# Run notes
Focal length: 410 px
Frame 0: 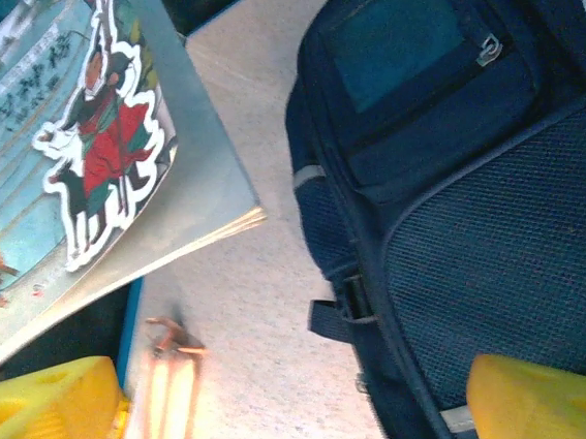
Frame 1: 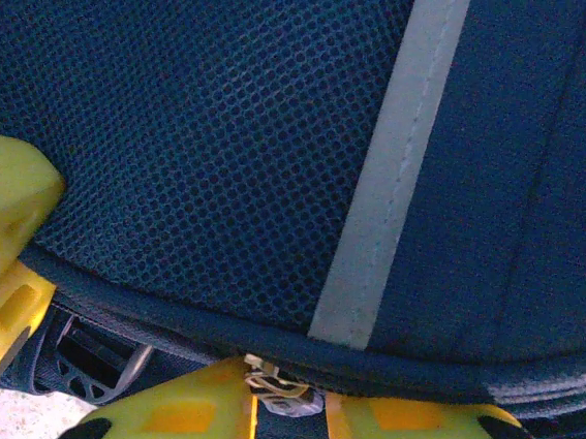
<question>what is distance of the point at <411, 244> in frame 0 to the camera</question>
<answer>The point at <411, 244> in frame 0 has a depth from the camera of 20.3 centimeters.</answer>
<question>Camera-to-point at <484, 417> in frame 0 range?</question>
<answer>The point at <484, 417> in frame 0 appears at a camera distance of 8.6 centimeters.</answer>
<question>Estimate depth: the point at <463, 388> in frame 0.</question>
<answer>The distance from the camera to the point at <463, 388> in frame 0 comes out to 17.8 centimeters.</answer>
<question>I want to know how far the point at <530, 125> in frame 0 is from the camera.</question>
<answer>Along the camera's viewing axis, the point at <530, 125> in frame 0 is 18.4 centimeters out.</answer>
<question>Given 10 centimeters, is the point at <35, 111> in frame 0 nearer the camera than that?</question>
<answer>no</answer>
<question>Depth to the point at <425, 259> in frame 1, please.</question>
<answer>The distance between the lens and the point at <425, 259> in frame 1 is 6.7 centimeters.</answer>
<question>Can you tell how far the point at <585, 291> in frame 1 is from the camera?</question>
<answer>Looking through the camera, the point at <585, 291> in frame 1 is about 6.4 centimeters away.</answer>
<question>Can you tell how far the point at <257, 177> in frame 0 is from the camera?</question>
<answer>The estimated depth of the point at <257, 177> in frame 0 from the camera is 46.4 centimeters.</answer>
